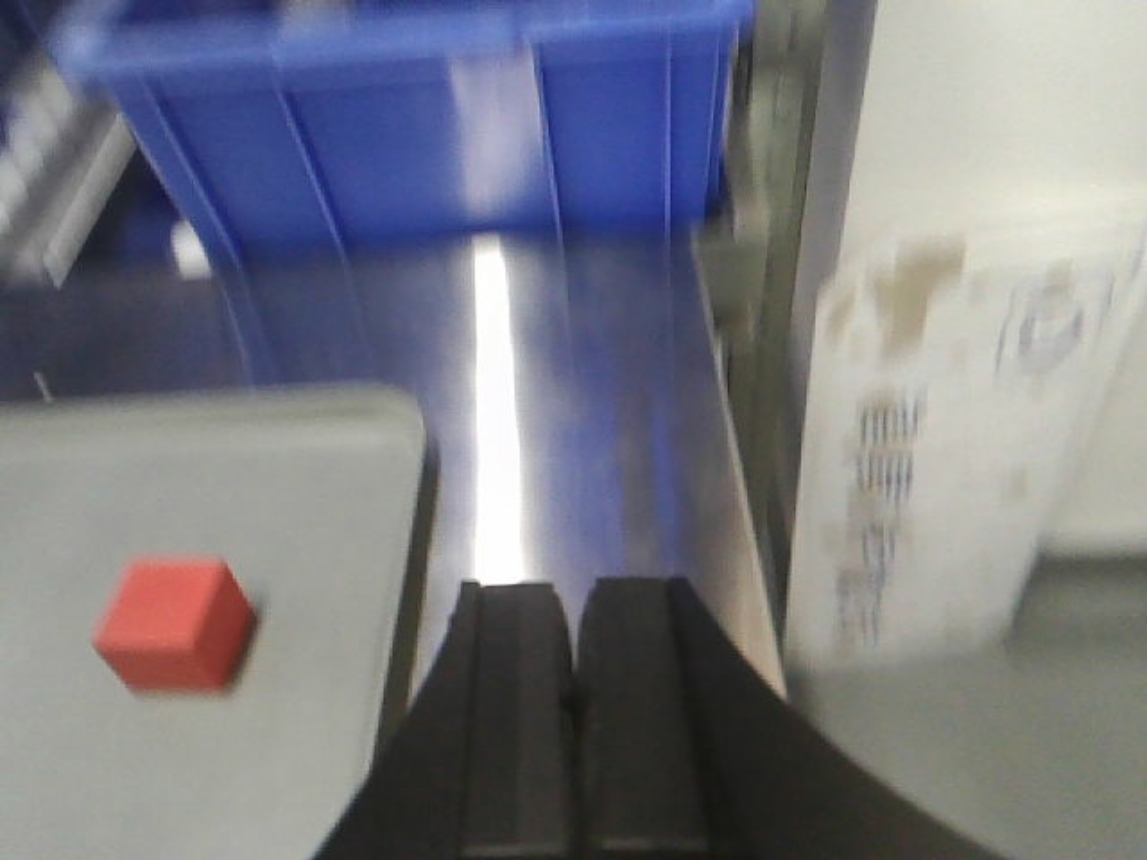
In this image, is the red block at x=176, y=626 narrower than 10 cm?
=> yep
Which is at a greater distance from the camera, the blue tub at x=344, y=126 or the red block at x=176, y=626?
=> the blue tub
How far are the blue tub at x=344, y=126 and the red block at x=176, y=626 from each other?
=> 28.0 cm
